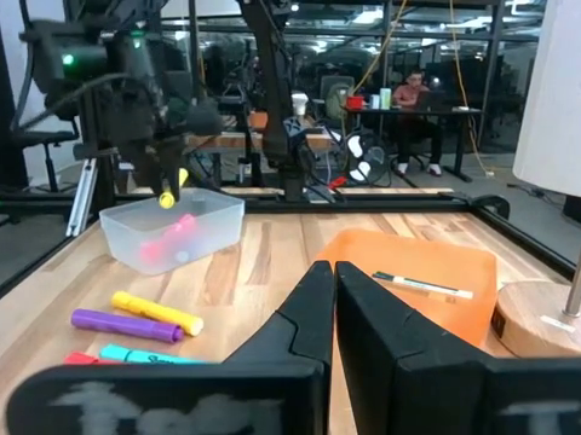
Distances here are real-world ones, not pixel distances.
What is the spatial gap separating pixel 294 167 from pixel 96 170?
0.362 metres

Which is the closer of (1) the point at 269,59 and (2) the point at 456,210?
(1) the point at 269,59

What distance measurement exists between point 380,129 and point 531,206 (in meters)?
1.635

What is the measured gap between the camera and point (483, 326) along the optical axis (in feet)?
1.201

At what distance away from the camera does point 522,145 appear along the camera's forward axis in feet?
1.159

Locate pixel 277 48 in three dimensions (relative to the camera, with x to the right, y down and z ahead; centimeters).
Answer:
(-2.1, -28.0, 65.2)

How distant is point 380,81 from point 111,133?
411.2 centimetres

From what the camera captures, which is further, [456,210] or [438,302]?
[456,210]

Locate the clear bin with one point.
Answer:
(171, 230)

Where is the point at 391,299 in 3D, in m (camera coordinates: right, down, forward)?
(0.021, 0.017, 0.081)

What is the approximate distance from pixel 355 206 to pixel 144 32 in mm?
482

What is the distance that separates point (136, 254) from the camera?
525mm

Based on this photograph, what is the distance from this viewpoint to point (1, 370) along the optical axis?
35.7 centimetres

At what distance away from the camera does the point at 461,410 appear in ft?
0.138

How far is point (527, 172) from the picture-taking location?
34.5 cm

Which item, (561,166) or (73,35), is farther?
(73,35)

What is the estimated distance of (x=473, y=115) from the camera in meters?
4.197

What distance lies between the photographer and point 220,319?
436 mm
